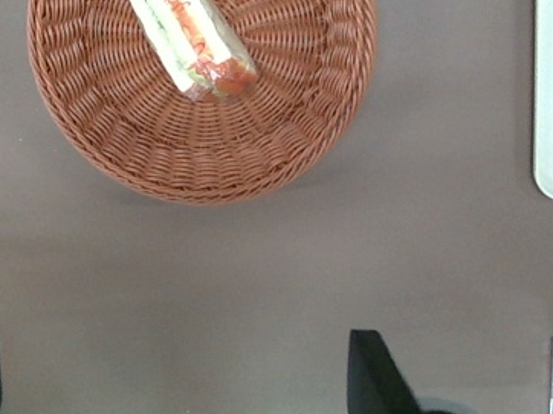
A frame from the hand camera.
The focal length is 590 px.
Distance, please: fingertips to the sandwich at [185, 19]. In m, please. 0.319 m
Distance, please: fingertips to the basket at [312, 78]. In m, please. 0.403 m
